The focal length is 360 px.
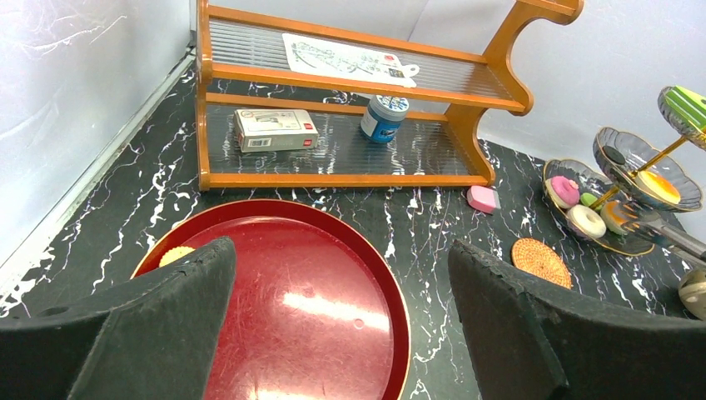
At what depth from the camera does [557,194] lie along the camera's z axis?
683mm

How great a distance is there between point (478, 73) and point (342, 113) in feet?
0.795

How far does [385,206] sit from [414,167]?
0.119 metres

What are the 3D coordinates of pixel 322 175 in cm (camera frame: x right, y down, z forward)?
(-3.5, -4.1, 53.0)

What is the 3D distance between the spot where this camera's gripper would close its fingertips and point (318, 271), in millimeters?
307

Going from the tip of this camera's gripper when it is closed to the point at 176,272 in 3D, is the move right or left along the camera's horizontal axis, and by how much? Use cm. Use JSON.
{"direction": "left", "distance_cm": 4.5}

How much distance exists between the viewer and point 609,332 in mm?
61

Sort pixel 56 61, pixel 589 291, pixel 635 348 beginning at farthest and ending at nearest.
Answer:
pixel 589 291
pixel 56 61
pixel 635 348

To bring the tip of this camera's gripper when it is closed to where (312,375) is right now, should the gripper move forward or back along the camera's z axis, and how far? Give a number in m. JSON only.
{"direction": "forward", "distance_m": 0.221}

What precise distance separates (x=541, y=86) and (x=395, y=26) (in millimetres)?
311

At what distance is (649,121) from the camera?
0.733 m

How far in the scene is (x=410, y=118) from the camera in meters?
0.713

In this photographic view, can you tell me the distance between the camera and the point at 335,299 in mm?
431

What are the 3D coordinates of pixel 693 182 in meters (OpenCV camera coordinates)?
(0.614, -0.036, 0.629)

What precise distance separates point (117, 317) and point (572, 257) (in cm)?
70.9

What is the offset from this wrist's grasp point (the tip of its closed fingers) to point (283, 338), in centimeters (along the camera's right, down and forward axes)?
(-6.5, 12.7, 23.5)

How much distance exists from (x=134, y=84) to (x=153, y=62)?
0.206 feet

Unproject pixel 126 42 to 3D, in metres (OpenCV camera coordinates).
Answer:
(-0.303, -0.222, 0.490)

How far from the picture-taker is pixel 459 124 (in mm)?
707

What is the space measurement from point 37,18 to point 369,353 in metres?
0.472

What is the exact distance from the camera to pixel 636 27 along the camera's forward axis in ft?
1.998

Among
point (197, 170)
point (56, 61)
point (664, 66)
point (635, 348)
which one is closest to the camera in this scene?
point (635, 348)

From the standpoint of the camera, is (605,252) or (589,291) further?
(605,252)

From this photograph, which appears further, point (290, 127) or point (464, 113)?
point (464, 113)

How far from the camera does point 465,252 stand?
13.1 cm

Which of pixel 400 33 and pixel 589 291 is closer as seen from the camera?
pixel 589 291

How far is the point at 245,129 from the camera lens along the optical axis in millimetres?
490
